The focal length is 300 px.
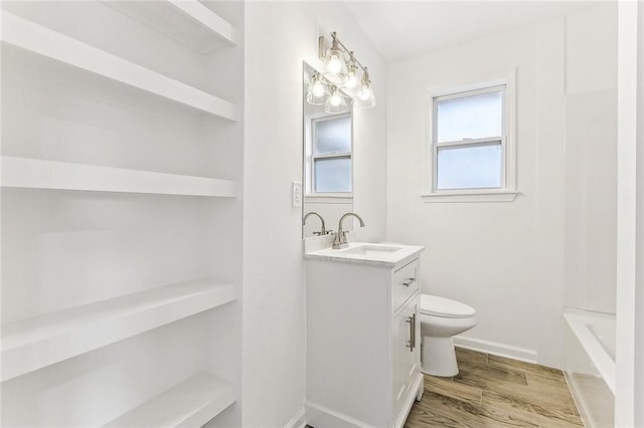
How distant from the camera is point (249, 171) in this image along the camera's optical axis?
47.6 inches

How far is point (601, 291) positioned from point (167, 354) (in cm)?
266

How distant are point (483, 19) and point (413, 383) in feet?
8.48

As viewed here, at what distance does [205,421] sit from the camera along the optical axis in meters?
1.04

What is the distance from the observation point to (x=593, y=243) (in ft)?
6.70

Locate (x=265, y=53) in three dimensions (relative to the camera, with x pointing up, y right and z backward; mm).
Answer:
(706, -250, -1301)

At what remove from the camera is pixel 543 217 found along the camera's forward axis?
222cm

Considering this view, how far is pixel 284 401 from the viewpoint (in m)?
1.43

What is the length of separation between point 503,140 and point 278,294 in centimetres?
220

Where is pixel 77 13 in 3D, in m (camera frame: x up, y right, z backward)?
(0.59, -0.72, -0.87)

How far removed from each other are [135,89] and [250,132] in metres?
0.42

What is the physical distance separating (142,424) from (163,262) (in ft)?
1.67

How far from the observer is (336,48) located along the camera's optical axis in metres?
1.61

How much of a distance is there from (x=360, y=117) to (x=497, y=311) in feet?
6.23

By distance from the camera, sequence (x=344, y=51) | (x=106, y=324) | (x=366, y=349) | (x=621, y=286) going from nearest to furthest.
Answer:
(x=621, y=286), (x=106, y=324), (x=366, y=349), (x=344, y=51)

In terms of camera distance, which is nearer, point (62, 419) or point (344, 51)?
point (62, 419)

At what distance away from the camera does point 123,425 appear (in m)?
0.91

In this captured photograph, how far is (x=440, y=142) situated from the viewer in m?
2.68

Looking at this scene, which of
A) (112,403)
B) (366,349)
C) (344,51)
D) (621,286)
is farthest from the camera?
(344,51)

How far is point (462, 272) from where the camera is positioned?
251 cm

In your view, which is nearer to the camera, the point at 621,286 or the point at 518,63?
the point at 621,286

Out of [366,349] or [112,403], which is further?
[366,349]

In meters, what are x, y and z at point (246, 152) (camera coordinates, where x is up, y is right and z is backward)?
(0.25, -0.31, -1.19)
